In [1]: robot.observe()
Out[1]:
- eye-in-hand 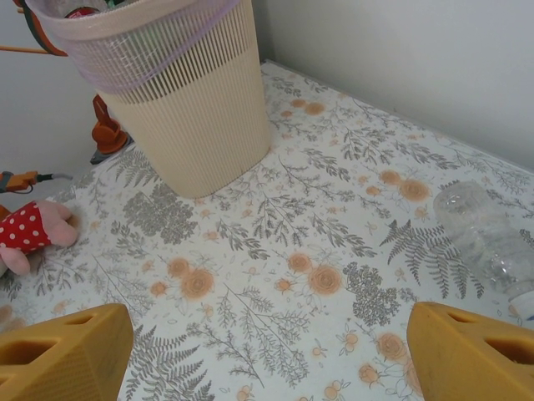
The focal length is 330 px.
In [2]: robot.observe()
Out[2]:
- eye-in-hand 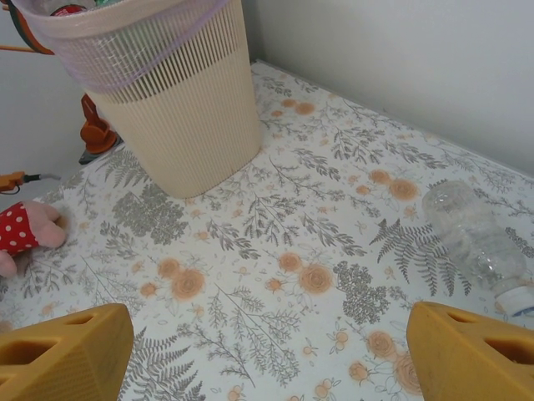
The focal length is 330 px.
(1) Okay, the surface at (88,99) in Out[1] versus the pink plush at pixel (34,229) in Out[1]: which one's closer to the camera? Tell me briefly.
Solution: I'd say the pink plush at pixel (34,229) in Out[1].
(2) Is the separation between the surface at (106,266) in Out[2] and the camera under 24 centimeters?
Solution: no
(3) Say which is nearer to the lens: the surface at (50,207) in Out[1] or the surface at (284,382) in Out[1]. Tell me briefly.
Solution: The surface at (284,382) in Out[1], I think.
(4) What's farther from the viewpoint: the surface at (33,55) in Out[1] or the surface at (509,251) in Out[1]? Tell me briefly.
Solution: The surface at (33,55) in Out[1] is deeper.
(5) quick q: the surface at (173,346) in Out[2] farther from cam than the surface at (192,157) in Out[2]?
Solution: no
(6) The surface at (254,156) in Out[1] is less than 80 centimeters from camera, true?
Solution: yes
